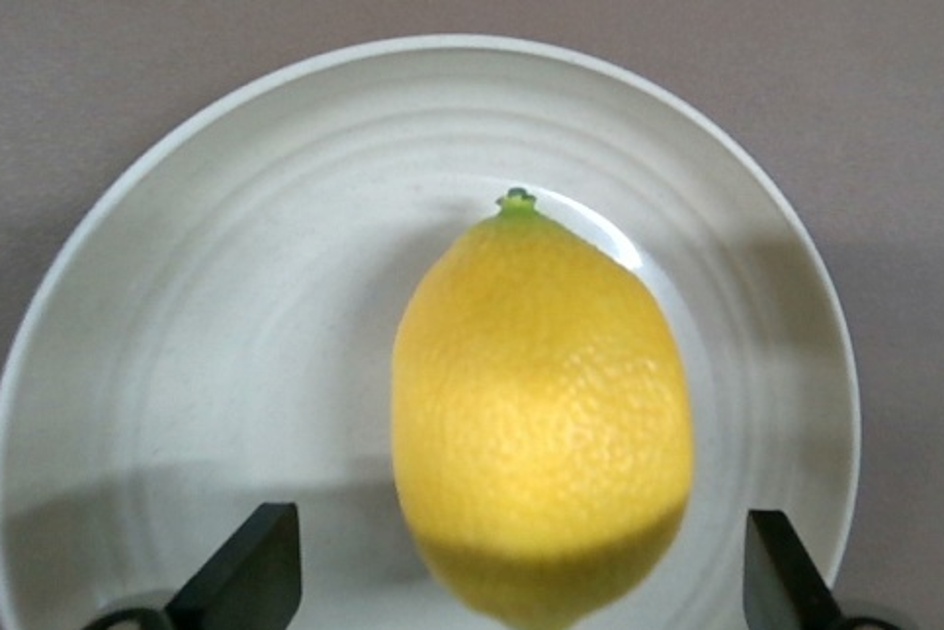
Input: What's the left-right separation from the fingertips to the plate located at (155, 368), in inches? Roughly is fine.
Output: Left by 3 inches.
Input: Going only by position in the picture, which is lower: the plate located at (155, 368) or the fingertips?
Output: The fingertips.
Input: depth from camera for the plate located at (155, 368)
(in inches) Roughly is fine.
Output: 6 inches.
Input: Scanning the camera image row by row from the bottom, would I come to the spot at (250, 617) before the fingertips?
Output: Yes.
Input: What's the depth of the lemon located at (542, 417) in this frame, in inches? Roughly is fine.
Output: 5 inches.
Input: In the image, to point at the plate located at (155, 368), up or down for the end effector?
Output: Up.
